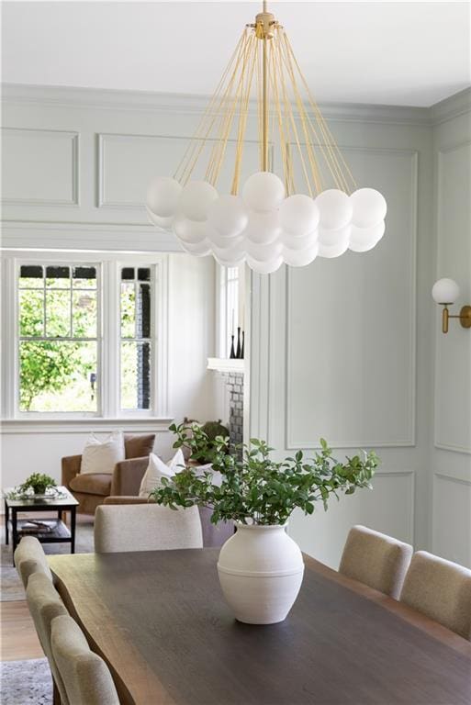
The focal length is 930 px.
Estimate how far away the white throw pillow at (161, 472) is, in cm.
606.2
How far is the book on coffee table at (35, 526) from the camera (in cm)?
707.8
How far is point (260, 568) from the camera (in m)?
2.613
